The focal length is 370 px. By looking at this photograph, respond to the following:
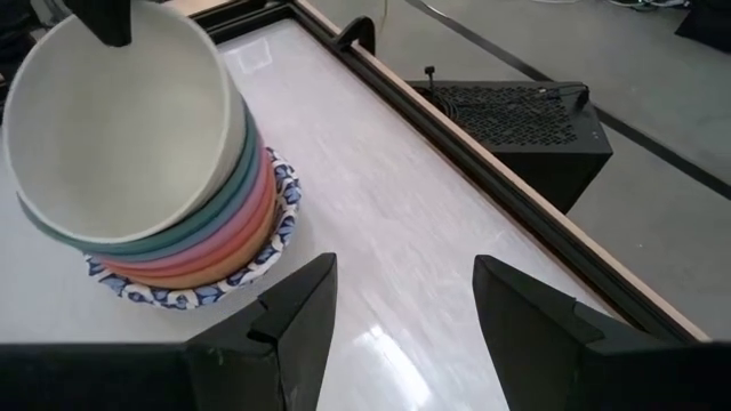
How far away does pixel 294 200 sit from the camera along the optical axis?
34.5 centimetres

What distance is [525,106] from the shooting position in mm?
882

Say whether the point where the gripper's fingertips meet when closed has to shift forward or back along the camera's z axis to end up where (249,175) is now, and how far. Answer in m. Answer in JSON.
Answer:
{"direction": "forward", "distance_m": 0.150}

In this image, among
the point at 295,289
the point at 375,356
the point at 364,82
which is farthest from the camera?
the point at 364,82

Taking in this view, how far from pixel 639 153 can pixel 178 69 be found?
72.15 inches

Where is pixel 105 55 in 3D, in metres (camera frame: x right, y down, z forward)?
(-0.183, -0.107, 0.254)

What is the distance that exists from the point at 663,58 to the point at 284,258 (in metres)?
2.399

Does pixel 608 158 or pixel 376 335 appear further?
pixel 608 158

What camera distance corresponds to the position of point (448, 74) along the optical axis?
1883 millimetres

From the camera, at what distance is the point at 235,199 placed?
253 millimetres

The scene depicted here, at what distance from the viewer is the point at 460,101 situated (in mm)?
891

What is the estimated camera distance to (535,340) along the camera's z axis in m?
0.073

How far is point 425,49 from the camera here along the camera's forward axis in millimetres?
2010

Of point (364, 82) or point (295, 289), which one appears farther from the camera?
point (364, 82)

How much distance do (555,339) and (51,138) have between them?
1.049ft

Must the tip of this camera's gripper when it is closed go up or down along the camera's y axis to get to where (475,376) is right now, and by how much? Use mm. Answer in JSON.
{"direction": "down", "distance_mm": 121}

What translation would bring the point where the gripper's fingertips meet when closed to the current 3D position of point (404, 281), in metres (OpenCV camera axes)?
(0.024, 0.052, 0.245)

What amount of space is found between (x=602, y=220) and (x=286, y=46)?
1.321 meters

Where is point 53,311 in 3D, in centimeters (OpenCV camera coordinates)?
(-29.7, 9.7, 34.5)

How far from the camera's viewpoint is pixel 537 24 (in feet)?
7.003

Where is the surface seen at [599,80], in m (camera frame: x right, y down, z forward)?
(1.157, -0.642, 1.837)

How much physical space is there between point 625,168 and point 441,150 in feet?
4.753

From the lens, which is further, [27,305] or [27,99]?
[27,305]

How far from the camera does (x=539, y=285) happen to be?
82 millimetres

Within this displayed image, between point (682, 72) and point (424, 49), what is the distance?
1.304 meters

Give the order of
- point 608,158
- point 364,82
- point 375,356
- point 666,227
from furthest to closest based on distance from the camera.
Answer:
point 666,227, point 608,158, point 364,82, point 375,356

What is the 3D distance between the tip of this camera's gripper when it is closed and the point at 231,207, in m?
0.177
